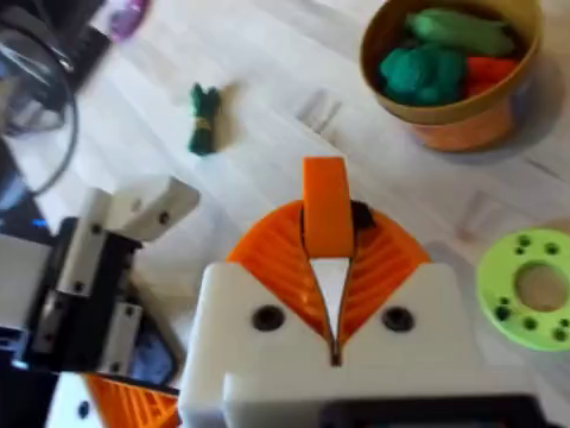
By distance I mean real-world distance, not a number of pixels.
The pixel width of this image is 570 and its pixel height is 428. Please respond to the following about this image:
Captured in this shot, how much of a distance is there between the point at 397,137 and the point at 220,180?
8.80 inches

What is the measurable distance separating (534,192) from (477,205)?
46mm

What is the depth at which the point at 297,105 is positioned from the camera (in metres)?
0.516

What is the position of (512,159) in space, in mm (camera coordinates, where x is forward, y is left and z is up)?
(362, -198, 47)

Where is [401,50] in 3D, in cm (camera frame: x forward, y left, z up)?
(34.3, -9.5, 13.2)

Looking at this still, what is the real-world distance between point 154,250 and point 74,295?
25.8 centimetres

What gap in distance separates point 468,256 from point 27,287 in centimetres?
32.4

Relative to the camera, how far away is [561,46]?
0.379 m

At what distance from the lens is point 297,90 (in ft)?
1.721

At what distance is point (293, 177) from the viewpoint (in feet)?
1.573

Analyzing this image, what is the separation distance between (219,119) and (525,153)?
374 mm

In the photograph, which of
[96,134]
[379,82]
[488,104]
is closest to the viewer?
[488,104]

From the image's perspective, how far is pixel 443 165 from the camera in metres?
0.393

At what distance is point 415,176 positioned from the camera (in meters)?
0.404

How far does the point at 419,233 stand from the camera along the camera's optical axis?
38.1cm

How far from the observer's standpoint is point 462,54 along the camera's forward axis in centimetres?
35.4

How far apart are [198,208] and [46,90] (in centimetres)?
47.5

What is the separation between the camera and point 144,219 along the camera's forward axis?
0.311m

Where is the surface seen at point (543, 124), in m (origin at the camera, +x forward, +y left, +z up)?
(0.360, -0.226, 0.079)

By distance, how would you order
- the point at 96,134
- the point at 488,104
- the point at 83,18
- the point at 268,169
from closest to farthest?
the point at 488,104, the point at 268,169, the point at 96,134, the point at 83,18

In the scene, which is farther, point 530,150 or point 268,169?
point 268,169

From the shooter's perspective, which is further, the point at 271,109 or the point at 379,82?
the point at 271,109

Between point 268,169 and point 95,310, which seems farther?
point 268,169
